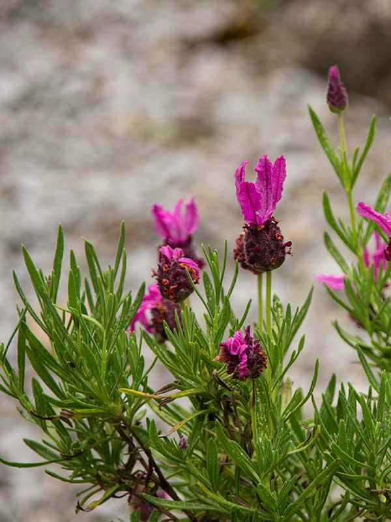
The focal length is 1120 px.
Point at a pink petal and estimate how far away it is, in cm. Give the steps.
Position in the image: (265, 188)
Endpoints: (264, 154), (266, 220)
Size in pixels = sqrt((266 - 264)^2 + (220 - 154)^2) = 66 px
Actual size: about 2.4 cm
Distance from the camera = focal length * actual size / size in pixels = 1120 * 2.4 / 66 = 40.7 cm
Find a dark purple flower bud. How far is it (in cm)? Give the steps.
Position in the image: (175, 274)
Endpoints: (170, 246), (180, 301)
Size in pixels = sqrt((180 - 170)^2 + (301 - 246)^2) = 56 px
Actual size: about 2.1 cm
Distance from the camera = focal length * actual size / size in pixels = 1120 * 2.1 / 56 = 42.0 cm
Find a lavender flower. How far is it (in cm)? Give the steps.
Position in the image: (260, 217)
Endpoints: (259, 272), (262, 156)
Size in pixels = sqrt((262 - 259)^2 + (272 - 156)^2) = 116 px
Actual size: about 4.3 cm
Distance from the camera = focal length * actual size / size in pixels = 1120 * 4.3 / 116 = 41.5 cm
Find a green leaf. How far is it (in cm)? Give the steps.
Position in the image: (179, 504)
Endpoints: (142, 497), (226, 511)
Size in pixels = sqrt((226 - 142)^2 + (511 - 497)^2) = 85 px
Actual size: about 3.1 cm
Distance from the camera = focal length * actual size / size in pixels = 1120 * 3.1 / 85 = 40.8 cm
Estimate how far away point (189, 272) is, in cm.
43.4
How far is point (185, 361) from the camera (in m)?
0.41
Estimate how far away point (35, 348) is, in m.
0.42
